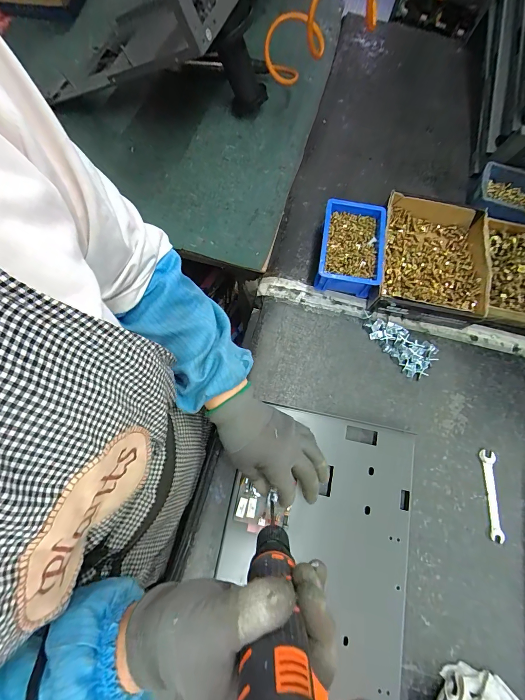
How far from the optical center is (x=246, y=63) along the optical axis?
1.796 feet

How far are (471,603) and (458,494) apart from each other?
133mm

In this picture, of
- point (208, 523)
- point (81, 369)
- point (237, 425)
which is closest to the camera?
point (81, 369)

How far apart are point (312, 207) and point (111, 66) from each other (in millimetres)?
553

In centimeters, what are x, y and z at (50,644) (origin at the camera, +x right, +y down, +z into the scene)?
(-13.8, 19.2, 19.9)

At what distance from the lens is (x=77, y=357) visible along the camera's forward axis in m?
0.168

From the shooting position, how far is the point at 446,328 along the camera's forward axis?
510 mm

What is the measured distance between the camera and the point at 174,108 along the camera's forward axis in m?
0.612

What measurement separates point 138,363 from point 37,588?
0.441ft

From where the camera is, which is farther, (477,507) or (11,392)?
(477,507)

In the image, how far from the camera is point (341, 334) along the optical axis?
1.621 feet

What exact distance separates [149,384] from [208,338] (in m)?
0.126

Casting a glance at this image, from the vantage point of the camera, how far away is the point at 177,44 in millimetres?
429

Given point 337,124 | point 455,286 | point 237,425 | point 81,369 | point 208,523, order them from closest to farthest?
point 81,369 → point 237,425 → point 208,523 → point 455,286 → point 337,124

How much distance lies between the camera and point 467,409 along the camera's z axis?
18.72 inches

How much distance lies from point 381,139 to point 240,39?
29.8 cm

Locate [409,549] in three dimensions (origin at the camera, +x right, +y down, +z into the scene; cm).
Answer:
(20.1, 27.2, 41.6)

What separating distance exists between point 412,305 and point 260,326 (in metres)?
0.237

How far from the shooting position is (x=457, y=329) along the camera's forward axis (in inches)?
20.10

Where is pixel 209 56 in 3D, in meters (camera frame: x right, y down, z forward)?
(-0.095, -0.527, 0.547)

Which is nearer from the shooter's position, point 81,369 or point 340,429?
point 81,369

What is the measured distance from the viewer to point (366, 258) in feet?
1.579

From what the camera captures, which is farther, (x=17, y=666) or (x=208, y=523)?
(x=208, y=523)
